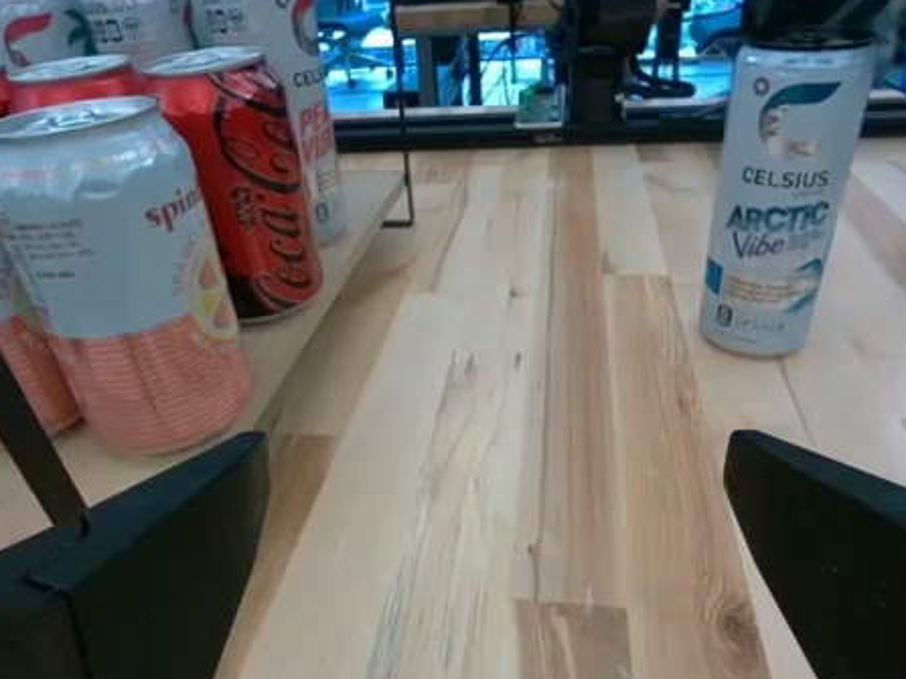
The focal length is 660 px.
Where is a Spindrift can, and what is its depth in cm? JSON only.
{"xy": [803, 78], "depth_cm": 28.4}
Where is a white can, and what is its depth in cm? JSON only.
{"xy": [258, 7], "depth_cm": 35.1}
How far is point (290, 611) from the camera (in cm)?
25.8
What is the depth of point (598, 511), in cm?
28.8
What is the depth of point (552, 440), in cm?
32.8
